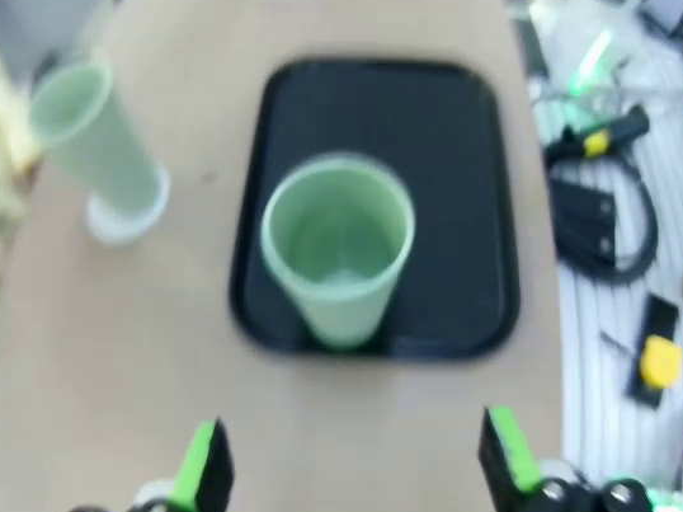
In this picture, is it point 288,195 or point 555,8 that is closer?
point 288,195

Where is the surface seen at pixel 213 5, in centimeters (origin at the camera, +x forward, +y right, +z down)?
(58.6, -17.9, -36.3)

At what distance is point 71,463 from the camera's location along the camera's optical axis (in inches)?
13.97

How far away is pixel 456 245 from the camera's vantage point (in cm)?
43.2

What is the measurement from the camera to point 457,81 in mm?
510

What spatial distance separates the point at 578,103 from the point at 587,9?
0.541 feet

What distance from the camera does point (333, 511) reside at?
341 millimetres

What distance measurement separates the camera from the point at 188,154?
1.588ft

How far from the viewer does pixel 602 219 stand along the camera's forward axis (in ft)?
1.940

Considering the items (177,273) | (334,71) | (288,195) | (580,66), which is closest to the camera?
(288,195)

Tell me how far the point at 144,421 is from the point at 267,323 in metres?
0.146

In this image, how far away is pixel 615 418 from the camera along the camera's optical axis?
494mm

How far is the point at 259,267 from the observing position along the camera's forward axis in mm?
428

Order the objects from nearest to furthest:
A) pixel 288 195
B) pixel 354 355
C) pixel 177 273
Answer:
pixel 288 195, pixel 354 355, pixel 177 273

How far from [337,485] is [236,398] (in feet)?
0.375

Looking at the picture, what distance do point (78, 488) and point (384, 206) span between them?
0.371 metres

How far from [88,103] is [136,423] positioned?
296mm

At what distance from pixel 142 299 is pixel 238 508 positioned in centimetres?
21.6

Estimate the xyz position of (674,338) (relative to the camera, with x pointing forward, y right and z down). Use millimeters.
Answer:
(521, 466, 109)

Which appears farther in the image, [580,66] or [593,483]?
[580,66]

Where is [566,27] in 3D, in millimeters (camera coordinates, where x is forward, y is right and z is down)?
(687, 403, -407)

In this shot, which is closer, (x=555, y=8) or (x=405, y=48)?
(x=405, y=48)

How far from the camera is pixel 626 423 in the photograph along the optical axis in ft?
1.606
